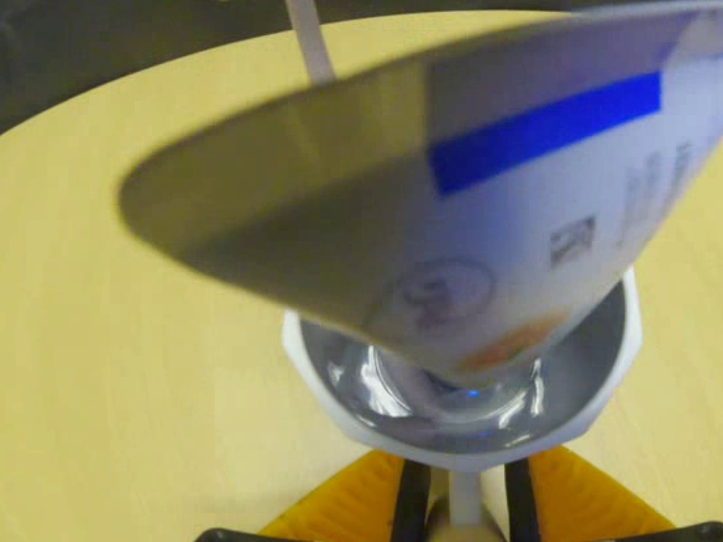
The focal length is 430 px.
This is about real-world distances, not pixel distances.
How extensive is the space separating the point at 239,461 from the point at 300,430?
0.043m

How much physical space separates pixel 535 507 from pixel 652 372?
0.550 ft

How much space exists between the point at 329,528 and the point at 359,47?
43.7 centimetres

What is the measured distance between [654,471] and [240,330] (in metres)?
0.256

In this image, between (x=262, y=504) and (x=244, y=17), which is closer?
(x=262, y=504)

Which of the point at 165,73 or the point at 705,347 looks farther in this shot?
the point at 165,73

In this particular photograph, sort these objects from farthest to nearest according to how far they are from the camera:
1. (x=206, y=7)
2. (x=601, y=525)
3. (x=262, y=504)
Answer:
(x=206, y=7) → (x=262, y=504) → (x=601, y=525)

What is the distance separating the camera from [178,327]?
242mm

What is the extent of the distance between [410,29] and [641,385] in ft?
1.456

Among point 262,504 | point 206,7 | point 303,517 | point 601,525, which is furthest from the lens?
point 206,7

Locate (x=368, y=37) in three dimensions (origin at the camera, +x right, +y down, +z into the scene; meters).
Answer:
(-0.008, -0.282, 0.387)

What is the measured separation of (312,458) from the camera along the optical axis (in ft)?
0.654

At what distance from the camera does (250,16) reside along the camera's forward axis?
39.5cm

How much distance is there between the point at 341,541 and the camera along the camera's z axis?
8.1cm

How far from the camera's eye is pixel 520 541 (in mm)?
74

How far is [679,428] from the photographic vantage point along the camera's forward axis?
175mm

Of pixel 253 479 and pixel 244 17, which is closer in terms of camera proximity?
pixel 253 479

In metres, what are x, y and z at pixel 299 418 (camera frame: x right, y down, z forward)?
(-0.037, 0.088, 0.211)

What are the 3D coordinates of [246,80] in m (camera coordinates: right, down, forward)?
(-0.123, -0.205, 0.362)

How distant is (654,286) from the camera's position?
0.727 ft

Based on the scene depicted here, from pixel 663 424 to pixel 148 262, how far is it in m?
0.347

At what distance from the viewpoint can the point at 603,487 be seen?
0.281 feet

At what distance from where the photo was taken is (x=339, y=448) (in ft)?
0.663
